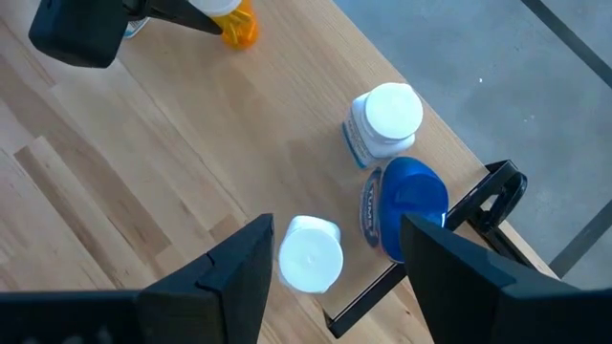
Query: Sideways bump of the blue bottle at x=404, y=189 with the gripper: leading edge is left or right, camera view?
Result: right
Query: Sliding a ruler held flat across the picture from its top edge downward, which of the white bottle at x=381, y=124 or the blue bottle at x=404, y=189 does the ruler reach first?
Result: the white bottle
